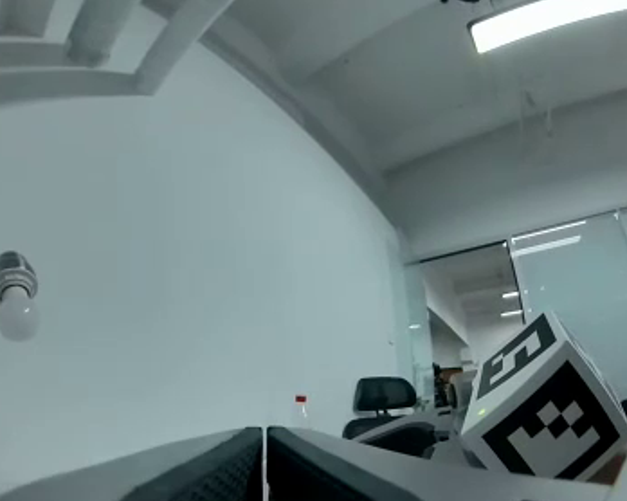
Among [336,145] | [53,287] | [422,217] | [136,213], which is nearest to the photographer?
[53,287]

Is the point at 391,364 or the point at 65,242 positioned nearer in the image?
the point at 65,242

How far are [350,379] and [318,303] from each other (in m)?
0.433

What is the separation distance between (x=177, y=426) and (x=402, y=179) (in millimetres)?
3182

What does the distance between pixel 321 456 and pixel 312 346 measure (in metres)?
1.036

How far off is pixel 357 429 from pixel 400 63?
2.653 metres

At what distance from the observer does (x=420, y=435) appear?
17.7 centimetres

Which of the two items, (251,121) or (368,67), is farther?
(368,67)

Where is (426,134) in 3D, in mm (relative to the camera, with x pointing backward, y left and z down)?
(-2777, -1182, -1218)

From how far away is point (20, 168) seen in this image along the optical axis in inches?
15.19

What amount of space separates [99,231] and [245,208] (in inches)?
20.42

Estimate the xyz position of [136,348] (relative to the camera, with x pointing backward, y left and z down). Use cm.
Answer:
(-50.3, 39.8, 21.5)

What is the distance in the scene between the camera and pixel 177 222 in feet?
2.306

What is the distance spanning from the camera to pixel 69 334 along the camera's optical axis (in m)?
0.394

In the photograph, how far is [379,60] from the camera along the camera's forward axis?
2104mm

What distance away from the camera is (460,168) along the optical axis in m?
2.828

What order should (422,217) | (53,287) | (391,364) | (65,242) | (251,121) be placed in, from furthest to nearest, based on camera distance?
(422,217) → (391,364) → (251,121) → (65,242) → (53,287)

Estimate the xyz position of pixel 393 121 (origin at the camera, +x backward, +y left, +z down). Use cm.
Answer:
(-265.3, -80.8, -127.7)

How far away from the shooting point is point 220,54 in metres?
1.348

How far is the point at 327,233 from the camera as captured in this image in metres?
1.417

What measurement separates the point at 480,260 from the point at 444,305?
121.6 centimetres

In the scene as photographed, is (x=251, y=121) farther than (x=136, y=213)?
Yes

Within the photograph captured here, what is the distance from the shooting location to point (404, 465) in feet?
0.213
